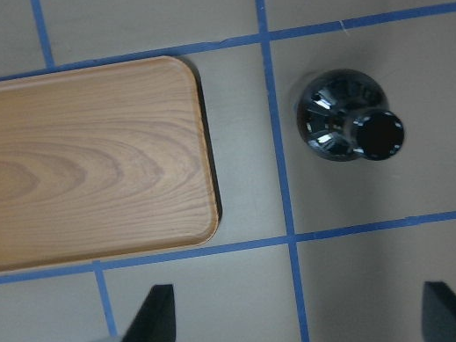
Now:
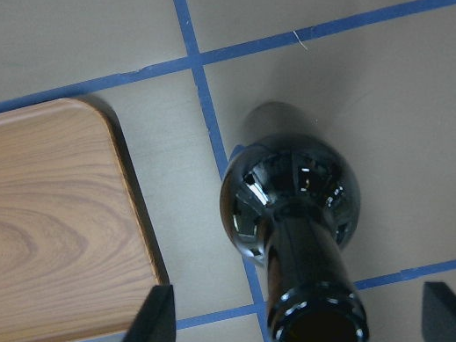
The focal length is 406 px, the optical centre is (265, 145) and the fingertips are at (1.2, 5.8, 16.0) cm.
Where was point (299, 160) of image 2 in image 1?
[352, 83]
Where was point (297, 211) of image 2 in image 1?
[355, 106]
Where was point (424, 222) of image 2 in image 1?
[427, 179]
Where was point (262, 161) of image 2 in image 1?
[325, 85]
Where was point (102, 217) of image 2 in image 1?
[177, 153]
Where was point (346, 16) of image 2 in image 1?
[379, 13]
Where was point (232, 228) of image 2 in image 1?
[306, 132]
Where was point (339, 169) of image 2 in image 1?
[380, 95]
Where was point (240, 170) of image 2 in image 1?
[308, 96]
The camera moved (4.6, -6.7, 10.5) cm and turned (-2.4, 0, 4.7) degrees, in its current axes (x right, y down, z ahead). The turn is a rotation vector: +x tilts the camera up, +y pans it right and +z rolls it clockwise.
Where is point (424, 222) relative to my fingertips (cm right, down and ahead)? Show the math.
Same point in image 1: (427, 179)
Lens distortion: small
Without the rotation = (427, 179) rotated by (2.4, 0, -4.7) degrees = (428, 149)
Parallax in y = 149 - 222 = -73 px
Pixels from centre = 149 - 145 = 4 px
Depth = (focal length * move down - pixels from centre * move ahead) / parallax = (406 * (-6.7) - 4 * 10.5) / (-73) = (-2720.2 - 42) / (-73) = -2762.2 / (-73) = 37.8 cm
Right of the camera = (x - centre x) * depth / focal length = (424 - 265) * 37.8 / 406 = 14.8 cm
Down from the camera = (y - centre y) * depth / focal length = (222 - 145) * 37.8 / 406 = 7.2 cm
From the fingertips = (right, down, depth) - fingertips = (14.8, 7.2, 37.8) - (1.2, 5.8, 16.0) = (13.6, 1.4, 21.8) cm
Would the fingertips close on that exact spot? no
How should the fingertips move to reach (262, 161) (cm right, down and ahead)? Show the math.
Same point in image 1: (325, 85)
Lens distortion: small
Without the rotation = (325, 85) rotated by (2.4, 0, -4.7) degrees = (320, 63)
Parallax in y = 63 - 161 = -98 px
Pixels from centre = 63 - 145 = -82 px
Depth = (focal length * move down - pixels from centre * move ahead) / parallax = (406 * (-6.7) - (-82) * 10.5) / (-98) = (-2720.2 - (-861)) / (-98) = -1859.2 / (-98) = 19.0 cm
Right of the camera = (x - centre x) * depth / focal length = (262 - 265) * 19.0 / 406 = -0.1 cm
Down from the camera = (y - centre y) * depth / focal length = (161 - 145) * 19.0 / 406 = 0.7 cm
From the fingertips = (right, down, depth) - fingertips = (-0.1, 0.7, 19.0) - (1.2, 5.8, 16.0) = (-1.3, -5.1, 3.0) cm
Would the fingertips close on that exact spot? no
